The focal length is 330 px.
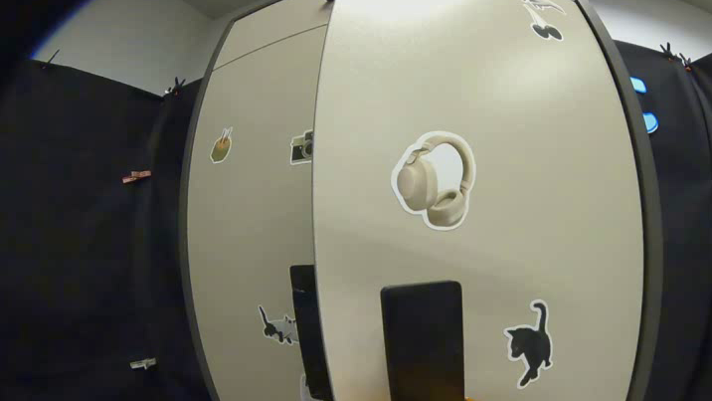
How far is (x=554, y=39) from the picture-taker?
0.179 metres

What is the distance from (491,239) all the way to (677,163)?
3.049 feet

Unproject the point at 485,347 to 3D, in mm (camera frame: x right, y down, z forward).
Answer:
(62, 82, 133)

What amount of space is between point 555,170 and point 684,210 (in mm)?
854

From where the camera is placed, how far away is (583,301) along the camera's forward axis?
0.143 metres

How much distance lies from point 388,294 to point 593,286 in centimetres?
13.4

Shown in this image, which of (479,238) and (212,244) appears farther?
(212,244)

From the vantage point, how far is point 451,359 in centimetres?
10.7

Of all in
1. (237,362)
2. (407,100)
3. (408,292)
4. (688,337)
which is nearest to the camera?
(408,292)

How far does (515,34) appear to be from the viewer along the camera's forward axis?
0.578 ft

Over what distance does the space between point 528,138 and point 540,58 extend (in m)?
0.079

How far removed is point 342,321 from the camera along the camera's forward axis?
12.5 cm

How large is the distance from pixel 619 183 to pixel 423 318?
0.554 feet

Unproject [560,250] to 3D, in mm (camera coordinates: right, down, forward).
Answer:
(111, 28, 148)

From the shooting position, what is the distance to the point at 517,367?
0.435 feet

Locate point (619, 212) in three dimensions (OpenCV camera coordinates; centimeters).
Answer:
(16.6, 0.0, 15.6)

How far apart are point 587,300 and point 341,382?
0.149 metres

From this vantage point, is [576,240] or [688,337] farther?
[688,337]

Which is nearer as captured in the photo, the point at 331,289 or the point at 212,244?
the point at 331,289

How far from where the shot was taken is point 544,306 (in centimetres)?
14.1

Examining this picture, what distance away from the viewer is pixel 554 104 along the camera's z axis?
0.167 meters

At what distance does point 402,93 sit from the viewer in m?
0.154

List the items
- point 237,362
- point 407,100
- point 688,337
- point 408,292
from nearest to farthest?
point 408,292
point 407,100
point 237,362
point 688,337
